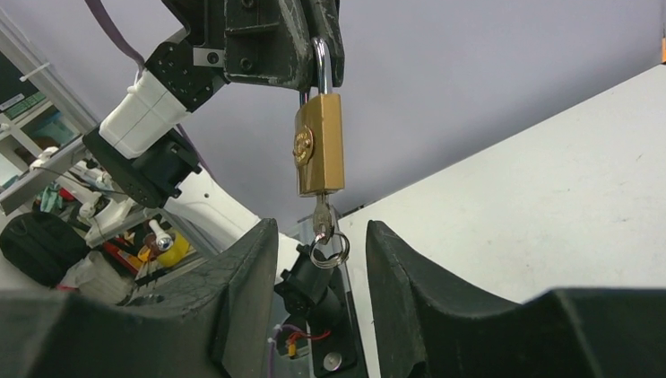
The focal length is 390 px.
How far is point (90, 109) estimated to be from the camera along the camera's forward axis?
0.69 metres

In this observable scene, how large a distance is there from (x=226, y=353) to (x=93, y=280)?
2790mm

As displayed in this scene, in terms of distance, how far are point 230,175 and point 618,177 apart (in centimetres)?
68.8

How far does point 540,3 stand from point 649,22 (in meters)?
0.24

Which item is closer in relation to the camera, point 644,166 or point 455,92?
point 644,166

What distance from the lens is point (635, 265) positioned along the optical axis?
1.618 ft

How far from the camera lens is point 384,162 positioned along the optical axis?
83.8cm

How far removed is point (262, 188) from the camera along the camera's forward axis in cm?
84.0

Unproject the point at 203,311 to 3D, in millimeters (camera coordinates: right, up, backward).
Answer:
(-22, -20, -64)

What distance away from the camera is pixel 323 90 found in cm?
13.3

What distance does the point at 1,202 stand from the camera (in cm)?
78.4

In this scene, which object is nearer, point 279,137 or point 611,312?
point 611,312

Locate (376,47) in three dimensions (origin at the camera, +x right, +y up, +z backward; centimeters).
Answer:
(8.0, 25.7, -70.0)

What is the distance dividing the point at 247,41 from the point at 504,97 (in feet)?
2.38

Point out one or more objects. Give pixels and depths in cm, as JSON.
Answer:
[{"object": "key", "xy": [324, 224], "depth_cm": 13.7}, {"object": "padlock", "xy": [319, 144], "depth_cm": 12.6}]

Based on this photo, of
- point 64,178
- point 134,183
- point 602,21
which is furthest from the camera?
point 64,178

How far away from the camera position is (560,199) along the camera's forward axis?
61.8 centimetres

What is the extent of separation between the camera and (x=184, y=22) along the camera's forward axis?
291mm
